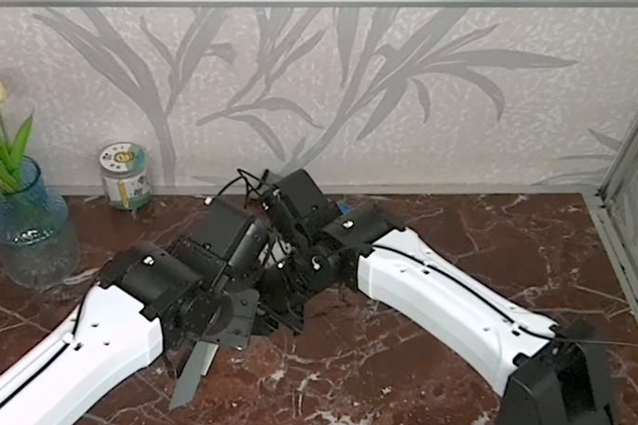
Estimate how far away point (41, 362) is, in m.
0.489
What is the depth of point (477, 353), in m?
0.580
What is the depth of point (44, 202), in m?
1.013
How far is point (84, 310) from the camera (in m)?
0.525
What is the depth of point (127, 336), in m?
0.515
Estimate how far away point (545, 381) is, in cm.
52.4
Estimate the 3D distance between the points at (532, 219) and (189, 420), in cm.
68.6
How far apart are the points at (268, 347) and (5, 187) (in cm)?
44.4
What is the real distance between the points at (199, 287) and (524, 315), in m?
0.273
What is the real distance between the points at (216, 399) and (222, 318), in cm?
35.5
